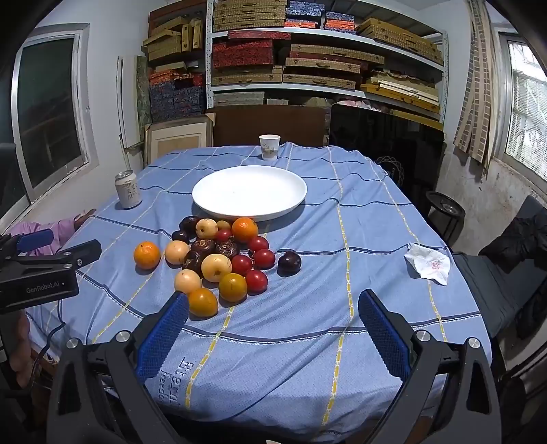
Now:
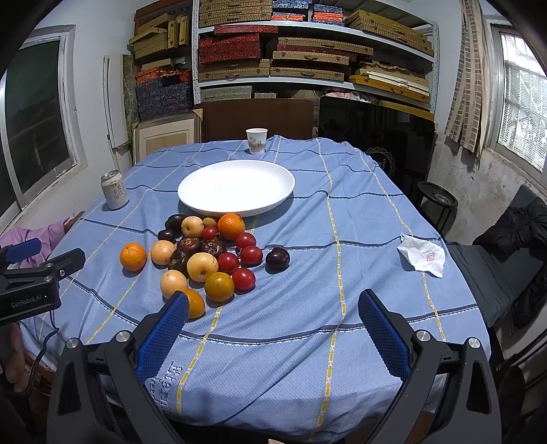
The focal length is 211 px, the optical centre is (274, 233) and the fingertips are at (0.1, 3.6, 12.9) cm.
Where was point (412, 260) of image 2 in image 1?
[418, 268]
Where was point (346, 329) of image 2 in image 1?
[354, 331]
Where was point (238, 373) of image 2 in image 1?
[248, 371]
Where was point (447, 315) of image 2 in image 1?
[450, 321]
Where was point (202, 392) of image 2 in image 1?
[212, 388]
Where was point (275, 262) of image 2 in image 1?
[287, 266]
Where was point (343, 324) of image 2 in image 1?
[351, 326]
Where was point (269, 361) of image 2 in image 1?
[279, 359]
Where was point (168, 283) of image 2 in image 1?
[182, 282]
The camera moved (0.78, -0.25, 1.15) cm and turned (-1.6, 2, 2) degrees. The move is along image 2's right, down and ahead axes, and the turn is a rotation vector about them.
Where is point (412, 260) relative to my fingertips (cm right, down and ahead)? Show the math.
In image 1: (418, 268)
Lens distortion: too large to triangulate
Estimated depth ~ 28.2 cm
Right of the camera ~ 21.9 cm
Down from the camera ~ 4.4 cm
Offset = (right, down, depth) - fingertips = (21.9, 4.4, 28.2) - (0.1, 3.6, 12.9) = (21.8, 0.8, 15.3) cm
Between the fingers? no
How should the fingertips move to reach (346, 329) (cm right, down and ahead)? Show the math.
In image 1: (354, 331)
Lens distortion: too large to triangulate
Estimated depth ~ 21.4 cm
Right of the camera ~ 8.2 cm
Down from the camera ~ 11.0 cm
Offset = (right, down, depth) - fingertips = (8.2, 11.0, 21.4) - (0.1, 3.6, 12.9) = (8.1, 7.4, 8.5) cm
Between the fingers? no
